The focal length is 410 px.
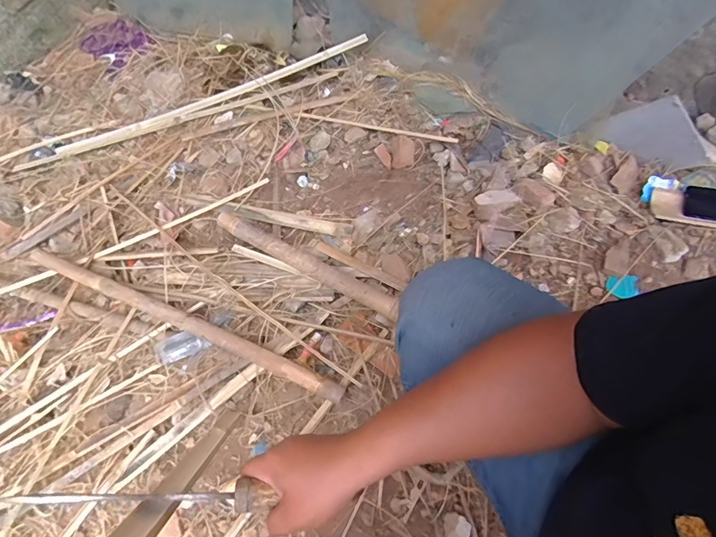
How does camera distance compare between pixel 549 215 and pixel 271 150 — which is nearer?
pixel 549 215

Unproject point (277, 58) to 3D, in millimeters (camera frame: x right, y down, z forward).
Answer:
(-242, -631, 1235)

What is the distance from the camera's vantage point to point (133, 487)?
76.1cm

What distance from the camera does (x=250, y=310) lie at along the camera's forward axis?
2.820 ft

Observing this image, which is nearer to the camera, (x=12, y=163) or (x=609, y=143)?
(x=609, y=143)

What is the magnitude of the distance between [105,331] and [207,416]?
0.297 metres

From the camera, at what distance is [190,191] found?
3.425 ft

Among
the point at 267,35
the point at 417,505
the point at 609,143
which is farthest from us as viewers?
the point at 267,35

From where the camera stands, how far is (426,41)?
1.137m

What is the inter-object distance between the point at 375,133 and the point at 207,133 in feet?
1.489

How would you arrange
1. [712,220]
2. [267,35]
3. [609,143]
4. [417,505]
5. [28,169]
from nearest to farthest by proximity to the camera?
[417,505] < [712,220] < [609,143] < [28,169] < [267,35]

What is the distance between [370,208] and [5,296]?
0.864 meters

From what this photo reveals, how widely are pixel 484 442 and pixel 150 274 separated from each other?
0.847 m

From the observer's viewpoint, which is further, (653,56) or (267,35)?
(267,35)

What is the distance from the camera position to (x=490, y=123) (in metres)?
1.068

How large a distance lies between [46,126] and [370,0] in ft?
3.202

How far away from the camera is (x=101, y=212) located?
1021mm

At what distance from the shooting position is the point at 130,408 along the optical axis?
2.694 ft

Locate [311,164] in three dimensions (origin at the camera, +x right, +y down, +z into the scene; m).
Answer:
(-0.123, -0.275, 1.086)

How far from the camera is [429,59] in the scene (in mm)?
1160

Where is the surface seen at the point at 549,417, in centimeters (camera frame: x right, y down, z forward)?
(15.6, 12.2, 33.7)

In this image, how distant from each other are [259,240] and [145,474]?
50.0 centimetres

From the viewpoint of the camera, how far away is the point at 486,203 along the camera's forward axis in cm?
92.8
